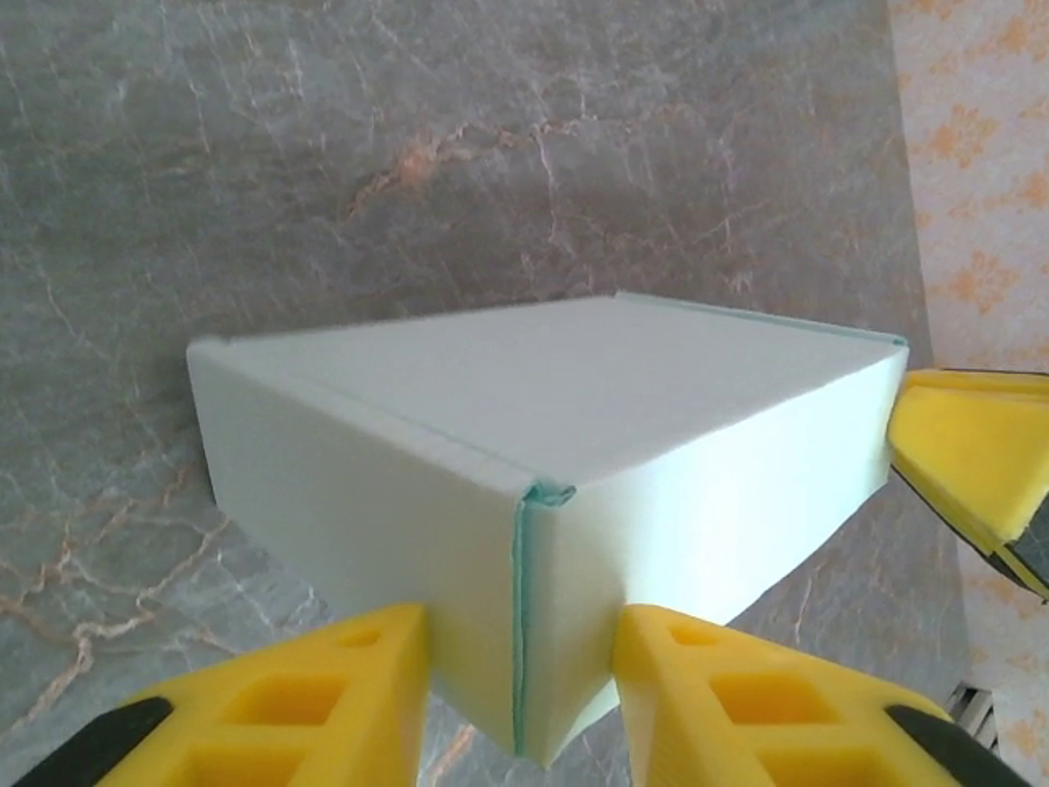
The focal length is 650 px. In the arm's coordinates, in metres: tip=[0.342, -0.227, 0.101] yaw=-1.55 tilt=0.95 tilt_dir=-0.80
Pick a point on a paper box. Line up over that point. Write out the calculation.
Paper box: at (526, 471)
Going straight down, the gripper lands at: (524, 633)
Error right in the picture ≈ -0.010 m
Error up in the picture ≈ 0.023 m
Picture right, in the arm's axes = (cos(yaw), sin(yaw)) = (cos(-1.55), sin(-1.55)) = (0.021, -1.000)
Picture up, in the arm's axes = (-sin(yaw), cos(yaw)) = (1.000, 0.021)
Move = error right × picture right + error up × picture up = -0.010 × (0.021, -1.000) + 0.023 × (1.000, 0.021) = (0.023, 0.010) m
New position = tip + move = (0.342, -0.227) + (0.023, 0.010) = (0.365, -0.217) m
Length of the move = √(0.023² + 0.010²) = 0.025 m
Already lined up (within 0.02 m)? 0.025 ≥ 0.02, so no
